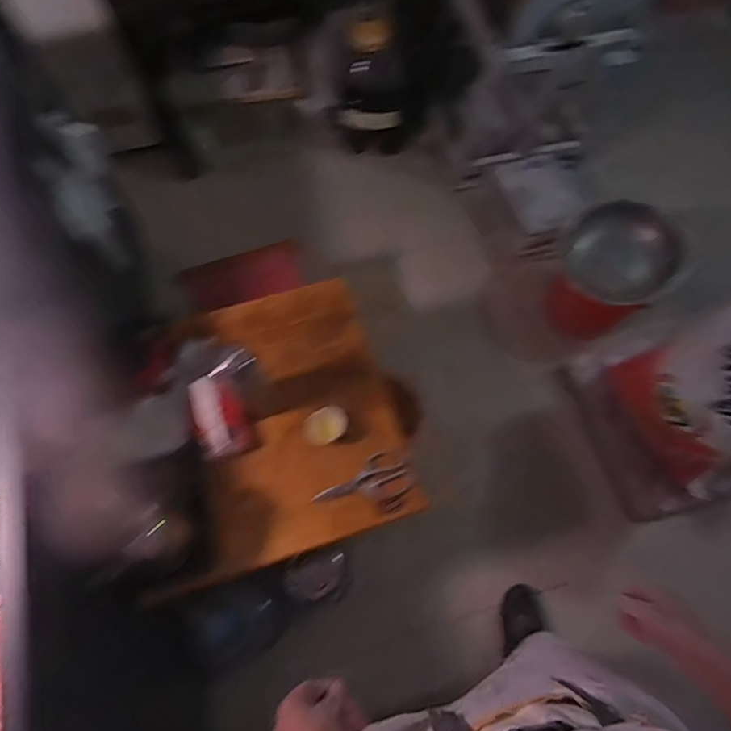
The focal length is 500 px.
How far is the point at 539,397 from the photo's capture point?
1635 mm

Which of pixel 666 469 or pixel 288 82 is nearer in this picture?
pixel 666 469

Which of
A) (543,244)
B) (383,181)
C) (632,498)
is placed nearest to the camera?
(632,498)

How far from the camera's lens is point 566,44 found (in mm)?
1801

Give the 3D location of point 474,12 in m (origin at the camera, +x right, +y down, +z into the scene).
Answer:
(0.398, -1.294, 1.835)

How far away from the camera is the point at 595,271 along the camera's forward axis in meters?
1.789

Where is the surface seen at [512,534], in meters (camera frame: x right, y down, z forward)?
(0.442, 0.508, 1.491)

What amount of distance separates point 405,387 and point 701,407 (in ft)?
2.541

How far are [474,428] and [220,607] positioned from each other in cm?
87.5

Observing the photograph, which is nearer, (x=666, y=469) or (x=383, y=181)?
(x=666, y=469)

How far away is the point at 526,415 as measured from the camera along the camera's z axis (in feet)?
5.282

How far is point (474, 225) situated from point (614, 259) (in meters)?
0.565

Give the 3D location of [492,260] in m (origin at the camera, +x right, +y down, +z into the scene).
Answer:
(0.524, -0.434, 2.054)

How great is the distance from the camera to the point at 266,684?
1.222 m

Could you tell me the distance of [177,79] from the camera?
6.810ft

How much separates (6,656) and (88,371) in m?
0.514

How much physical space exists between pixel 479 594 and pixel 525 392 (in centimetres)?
63.8

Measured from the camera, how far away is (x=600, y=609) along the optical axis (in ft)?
4.701

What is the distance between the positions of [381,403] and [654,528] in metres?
1.033

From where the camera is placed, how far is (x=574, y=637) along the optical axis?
1403 millimetres

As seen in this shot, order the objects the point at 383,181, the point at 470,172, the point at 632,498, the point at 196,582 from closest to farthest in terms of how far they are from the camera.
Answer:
1. the point at 196,582
2. the point at 632,498
3. the point at 383,181
4. the point at 470,172

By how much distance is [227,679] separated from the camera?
1173 millimetres

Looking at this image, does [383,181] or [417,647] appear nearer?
[417,647]
